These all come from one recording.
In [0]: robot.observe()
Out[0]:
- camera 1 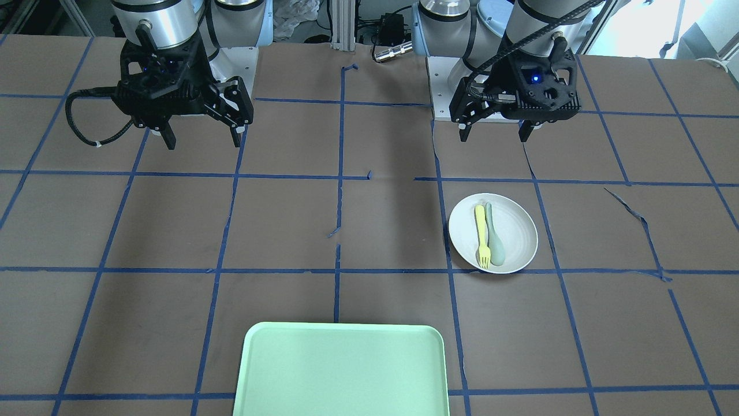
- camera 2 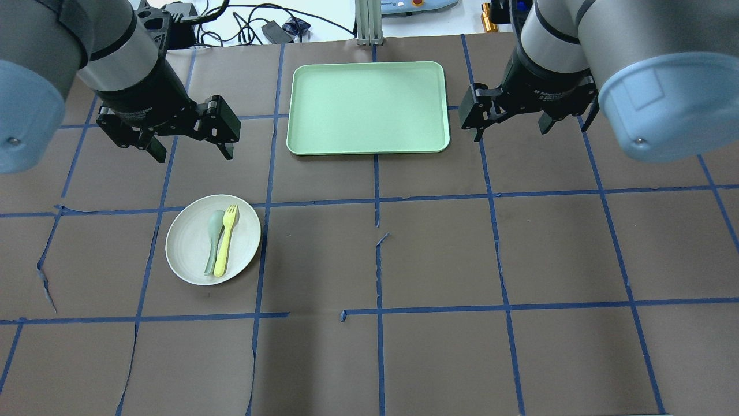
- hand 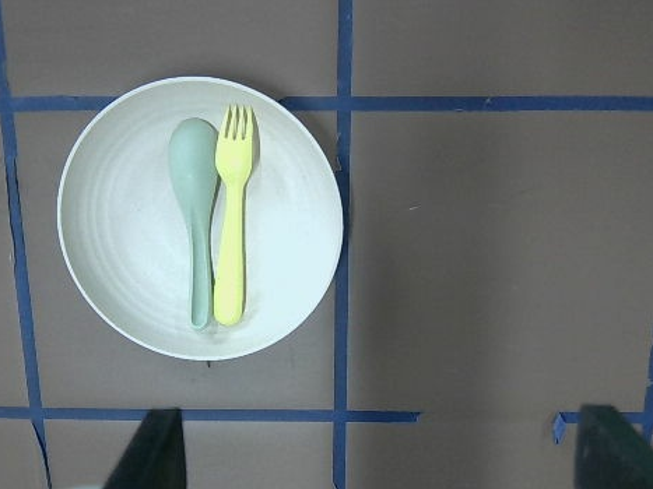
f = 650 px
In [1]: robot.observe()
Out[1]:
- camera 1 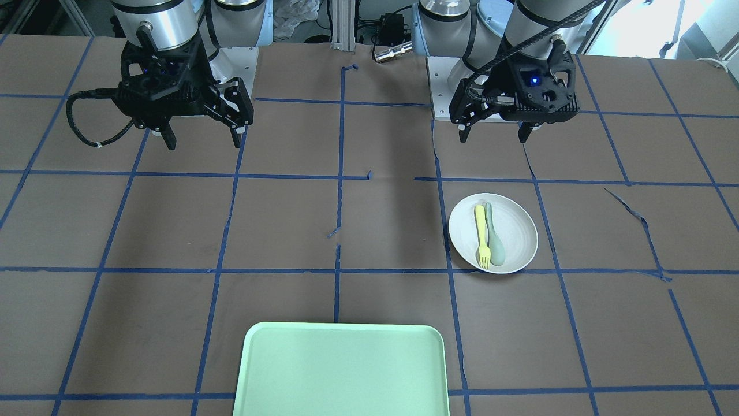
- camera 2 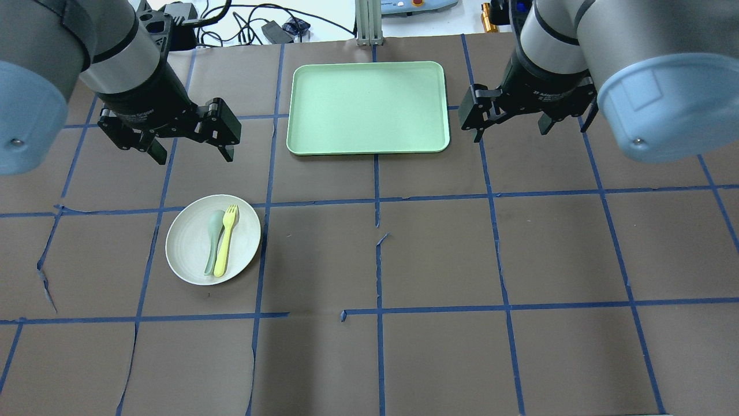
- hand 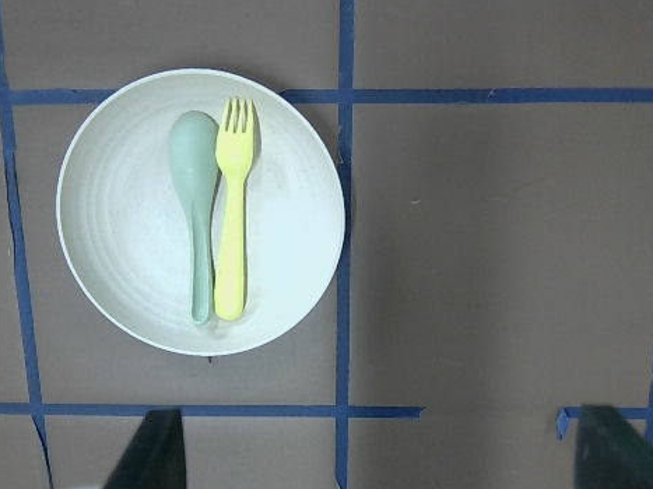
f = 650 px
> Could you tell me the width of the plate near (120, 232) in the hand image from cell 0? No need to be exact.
196 millimetres
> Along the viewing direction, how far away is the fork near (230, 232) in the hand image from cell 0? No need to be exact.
465 millimetres
